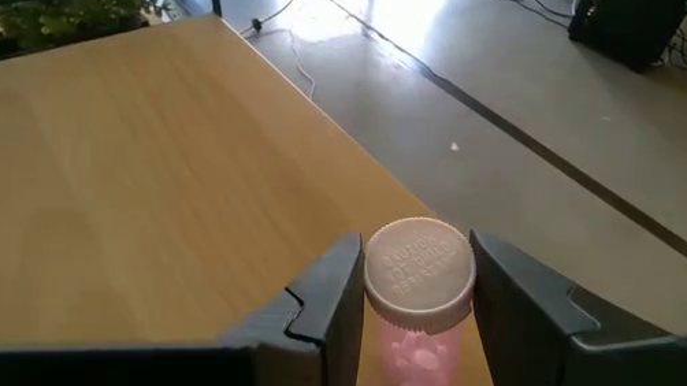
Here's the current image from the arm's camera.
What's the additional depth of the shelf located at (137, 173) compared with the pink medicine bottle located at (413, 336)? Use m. 0.10
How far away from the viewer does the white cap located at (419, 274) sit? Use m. 0.09
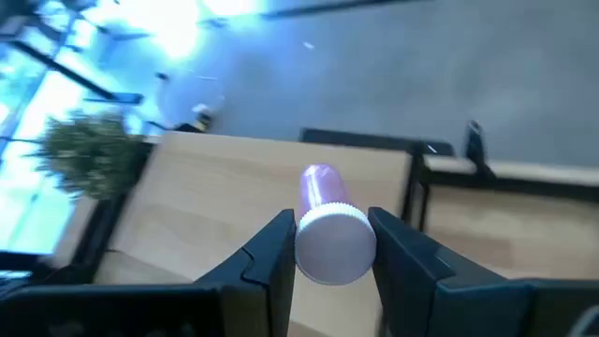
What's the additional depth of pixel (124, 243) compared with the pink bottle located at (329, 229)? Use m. 0.35
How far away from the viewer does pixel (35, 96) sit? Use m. 2.61
